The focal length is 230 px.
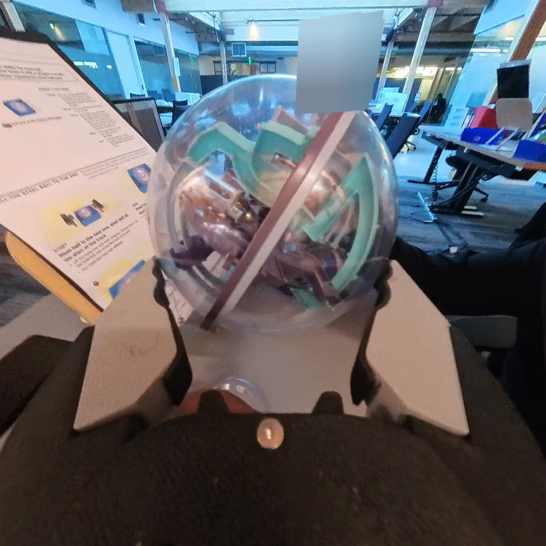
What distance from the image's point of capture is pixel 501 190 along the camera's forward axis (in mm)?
3488

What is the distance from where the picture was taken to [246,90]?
0.106m

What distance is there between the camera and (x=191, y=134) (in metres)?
0.106

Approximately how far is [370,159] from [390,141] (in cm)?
244.6

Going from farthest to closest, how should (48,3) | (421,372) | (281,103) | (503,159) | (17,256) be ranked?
(48,3) > (503,159) > (17,256) > (281,103) > (421,372)

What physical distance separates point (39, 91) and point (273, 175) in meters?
0.457

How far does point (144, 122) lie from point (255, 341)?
83.8cm

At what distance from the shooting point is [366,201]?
10.2cm

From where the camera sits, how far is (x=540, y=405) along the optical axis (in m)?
0.344

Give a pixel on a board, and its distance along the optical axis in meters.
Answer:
[59,177], 0.296 meters

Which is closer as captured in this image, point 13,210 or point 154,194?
point 154,194

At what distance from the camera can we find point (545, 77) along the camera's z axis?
3828 mm

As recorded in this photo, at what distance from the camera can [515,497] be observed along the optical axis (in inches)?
1.74

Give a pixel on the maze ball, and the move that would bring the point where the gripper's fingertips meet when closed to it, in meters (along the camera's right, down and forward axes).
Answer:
(266,192), offset (-0.003, -0.019, -0.056)

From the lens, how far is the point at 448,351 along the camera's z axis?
2.84 inches

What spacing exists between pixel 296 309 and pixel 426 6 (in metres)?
7.929

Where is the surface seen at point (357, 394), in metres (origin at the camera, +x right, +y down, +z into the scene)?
(0.027, 0.039, 0.075)

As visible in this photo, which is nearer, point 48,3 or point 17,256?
point 17,256

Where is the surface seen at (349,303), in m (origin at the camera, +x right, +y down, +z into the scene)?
(0.040, 0.016, 0.118)
